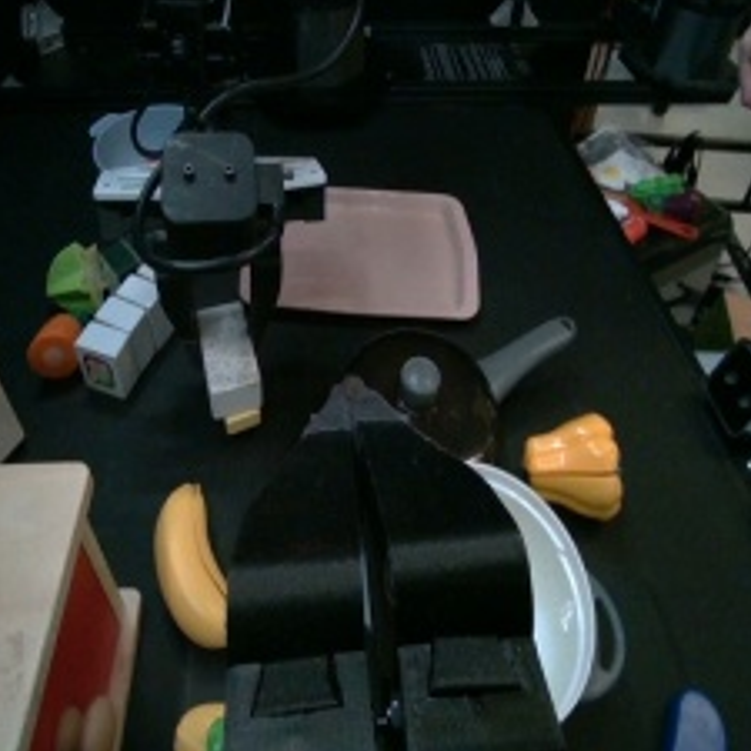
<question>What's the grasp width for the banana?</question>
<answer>approx. 3.5 cm</answer>
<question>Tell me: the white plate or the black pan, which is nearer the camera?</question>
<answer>the white plate</answer>
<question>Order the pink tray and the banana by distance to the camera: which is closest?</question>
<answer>the banana</answer>
